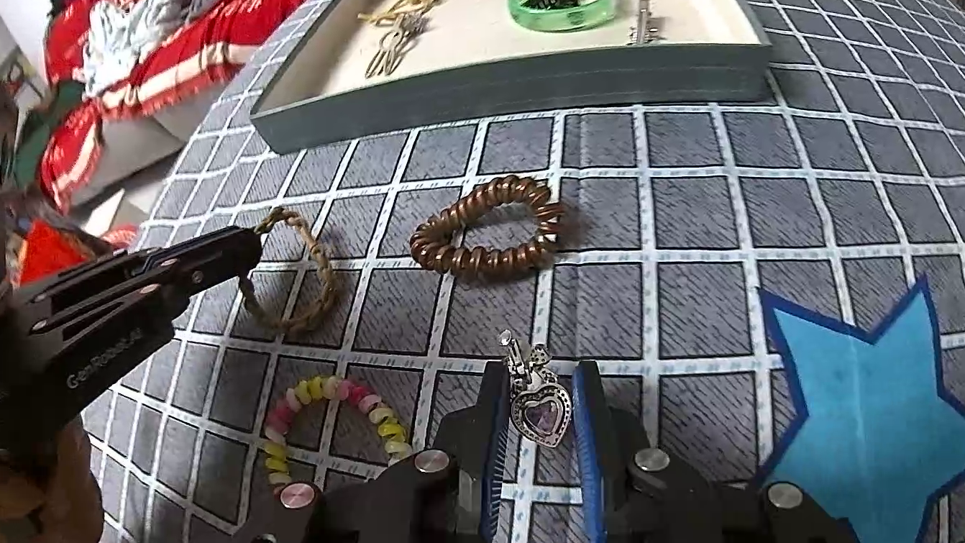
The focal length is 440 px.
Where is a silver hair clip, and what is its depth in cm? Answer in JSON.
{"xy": [539, 399], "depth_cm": 12.3}
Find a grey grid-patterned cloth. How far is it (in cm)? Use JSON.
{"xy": [899, 156], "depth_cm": 16.7}
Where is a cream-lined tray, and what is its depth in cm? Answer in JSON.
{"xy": [443, 72], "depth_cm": 19.3}
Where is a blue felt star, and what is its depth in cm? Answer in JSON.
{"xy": [879, 439], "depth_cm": 11.1}
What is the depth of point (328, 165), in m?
0.23
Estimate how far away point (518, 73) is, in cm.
19.4
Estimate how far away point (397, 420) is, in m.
0.14
